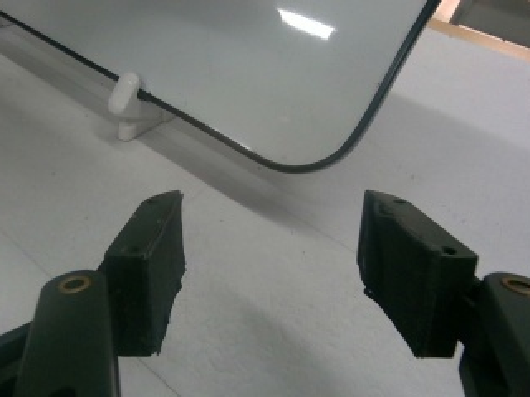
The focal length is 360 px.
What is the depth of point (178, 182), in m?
0.18
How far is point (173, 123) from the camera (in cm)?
21.3
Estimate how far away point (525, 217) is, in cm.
19.1
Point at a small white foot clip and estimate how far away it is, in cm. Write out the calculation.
Pixel: (138, 113)
Opposite edges: (119, 79), (146, 130)
Size in the image = √((146 - 119)² + (130 - 79)²) = 58 px
Physical size ≈ 3.1 cm
Depth = focal length · physical size / size in the image = 360 · 3.1 / 58 = 19.2 cm
